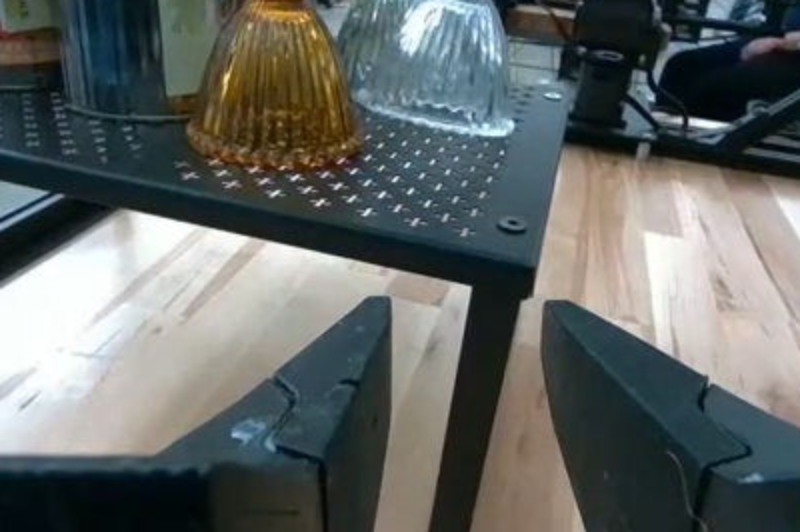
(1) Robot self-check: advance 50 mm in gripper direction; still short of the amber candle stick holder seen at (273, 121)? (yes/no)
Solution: Yes
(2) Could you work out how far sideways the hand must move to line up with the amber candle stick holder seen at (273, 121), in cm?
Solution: 6.2 left
